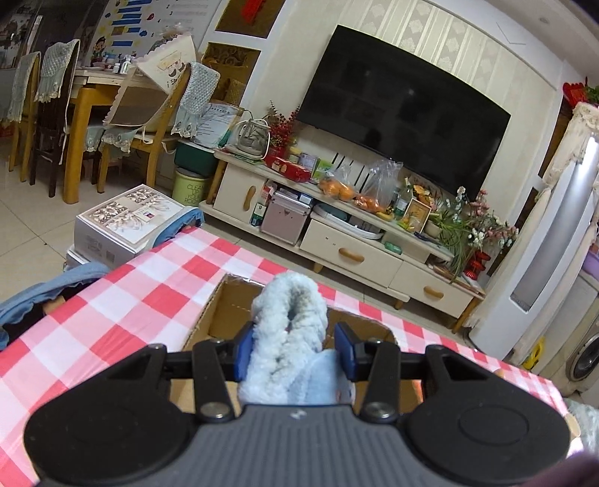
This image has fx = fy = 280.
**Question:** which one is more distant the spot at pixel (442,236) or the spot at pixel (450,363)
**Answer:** The spot at pixel (442,236)

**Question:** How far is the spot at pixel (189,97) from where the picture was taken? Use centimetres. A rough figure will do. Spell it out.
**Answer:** One hundred twenty-two centimetres

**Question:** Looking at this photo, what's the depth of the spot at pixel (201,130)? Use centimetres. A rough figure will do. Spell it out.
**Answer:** One hundred fifty-four centimetres

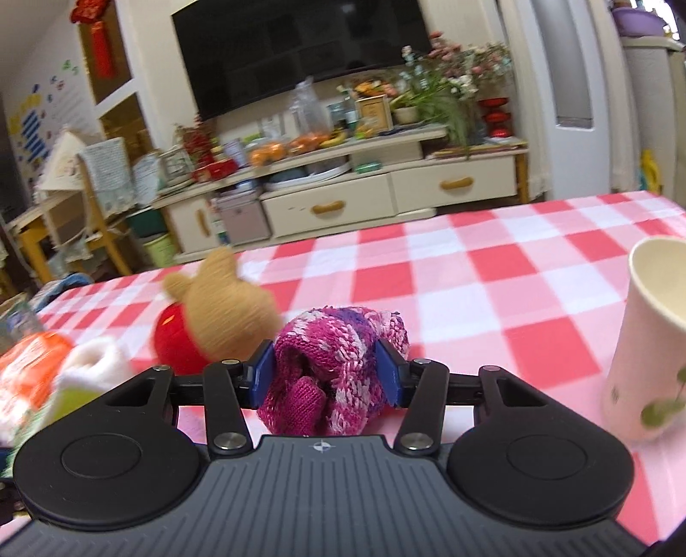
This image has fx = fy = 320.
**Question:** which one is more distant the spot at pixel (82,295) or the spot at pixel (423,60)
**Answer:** The spot at pixel (423,60)

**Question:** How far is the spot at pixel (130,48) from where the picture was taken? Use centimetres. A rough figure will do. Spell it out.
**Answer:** One hundred thirty centimetres

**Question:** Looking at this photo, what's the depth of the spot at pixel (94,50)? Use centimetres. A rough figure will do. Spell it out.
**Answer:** One hundred twenty-nine centimetres

